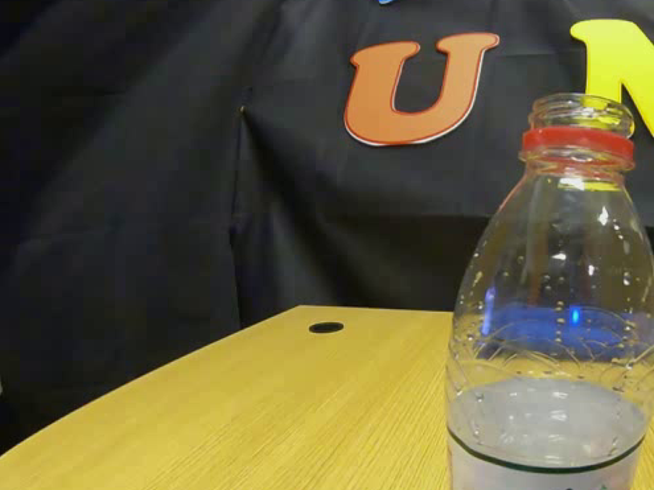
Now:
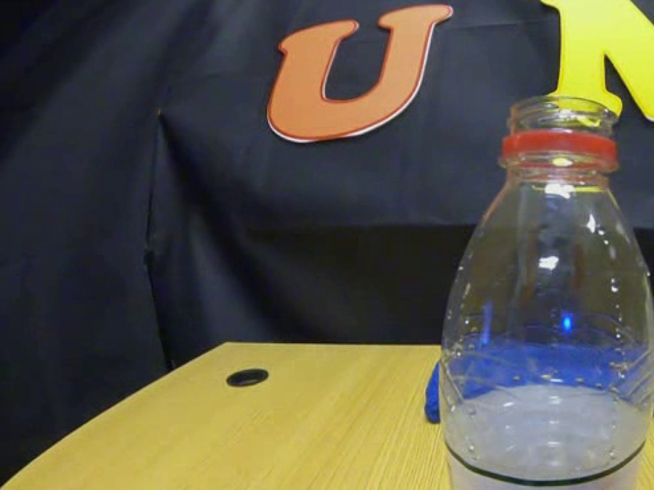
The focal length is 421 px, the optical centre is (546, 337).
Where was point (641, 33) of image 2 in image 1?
[652, 64]
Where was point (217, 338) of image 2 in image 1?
[288, 303]
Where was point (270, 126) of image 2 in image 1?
[347, 129]
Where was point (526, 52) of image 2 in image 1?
[558, 78]
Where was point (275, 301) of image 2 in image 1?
[346, 275]
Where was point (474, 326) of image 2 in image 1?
moved
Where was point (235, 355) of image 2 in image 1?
[308, 315]
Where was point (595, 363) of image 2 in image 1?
moved
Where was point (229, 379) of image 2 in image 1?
[308, 330]
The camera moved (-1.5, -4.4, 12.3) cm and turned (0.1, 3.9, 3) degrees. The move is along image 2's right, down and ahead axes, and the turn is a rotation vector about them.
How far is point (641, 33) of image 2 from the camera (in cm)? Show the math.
Match in image 1: (652, 64)
Lens distortion: too large to triangulate
Depth ≈ 38.4 cm
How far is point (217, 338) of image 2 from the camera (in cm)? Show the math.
Match in image 1: (288, 303)
Lens distortion: too large to triangulate
Depth ≈ 49.0 cm
